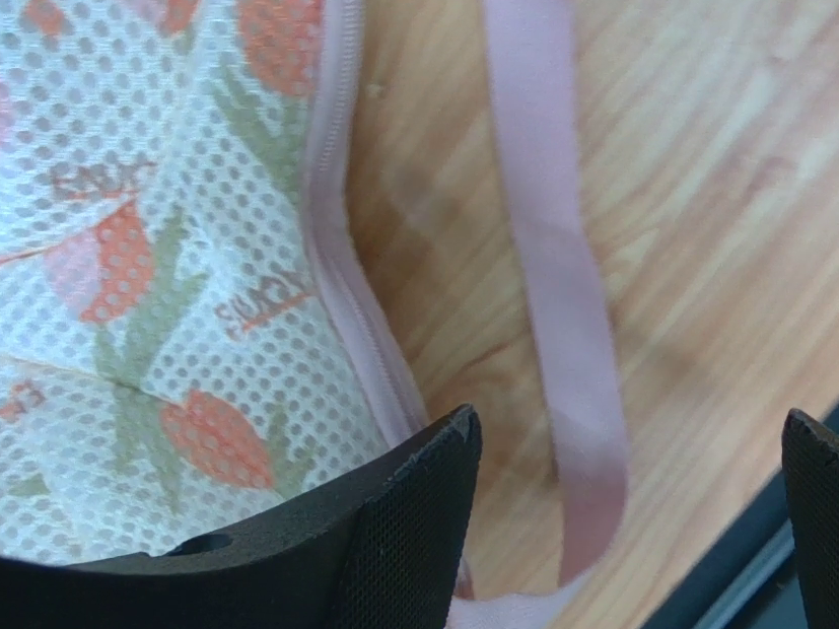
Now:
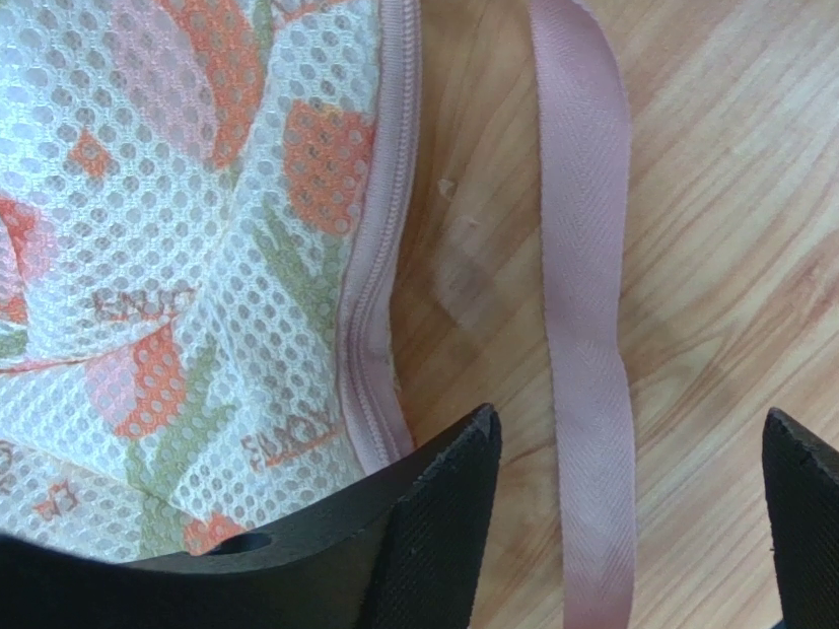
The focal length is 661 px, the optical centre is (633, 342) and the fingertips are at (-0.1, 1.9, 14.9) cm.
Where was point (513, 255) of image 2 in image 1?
[450, 155]
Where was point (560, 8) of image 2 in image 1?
out of view
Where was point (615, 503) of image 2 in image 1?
[602, 403]
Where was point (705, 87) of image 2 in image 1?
out of view
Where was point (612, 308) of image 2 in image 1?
[573, 204]
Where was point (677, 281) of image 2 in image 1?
[610, 175]
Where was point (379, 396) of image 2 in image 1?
[348, 267]
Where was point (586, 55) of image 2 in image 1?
out of view
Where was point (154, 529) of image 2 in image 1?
[129, 416]
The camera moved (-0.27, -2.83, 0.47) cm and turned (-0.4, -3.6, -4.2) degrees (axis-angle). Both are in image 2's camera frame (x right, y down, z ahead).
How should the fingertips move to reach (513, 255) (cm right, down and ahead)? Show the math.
Same point in image 1: (450, 155)
Lens distortion: small
Without the rotation = (450, 155) rotated by (0.4, 3.6, 4.2) degrees = (508, 142)
Parallax in y = 142 - 255 = -113 px
Pixels from centre = 142 - 342 = -200 px
Depth = (focal length * move down - pixels from centre * move ahead) / parallax = (661 * (-2.83) - (-200) * 0.47) / (-113) = (-1870.63 - (-94)) / (-113) = -1776.63 / (-113) = 15.7 cm
Right of the camera = (x - centre x) * depth / focal length = (513 - 633) * 15.7 / 661 = -2.9 cm
Down from the camera = (y - centre y) * depth / focal length = (255 - 342) * 15.7 / 661 = -2.1 cm
From the fingertips = (right, down, depth) - fingertips = (-2.9, -2.1, 15.7) - (-0.1, 1.9, 14.9) = (-2.8, -4.0, 0.8) cm
Would the fingertips close on that exact spot? no
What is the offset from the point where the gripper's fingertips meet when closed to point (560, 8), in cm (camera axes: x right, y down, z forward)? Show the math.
Same point in image 1: out of view, so can't triangulate
Depth: about 14.0 cm
Right of the camera = (x - centre x) * depth / focal length = (560 - 633) * 14.0 / 661 = -1.5 cm
Down from the camera = (y - centre y) * depth / focal length = (8 - 342) * 14.0 / 661 = -7.1 cm
From the fingertips = (right, down, depth) - fingertips = (-1.5, -7.1, 14.0) - (-0.1, 1.9, 14.9) = (-1.4, -9.0, -0.9) cm
Would the fingertips close on that exact spot? no
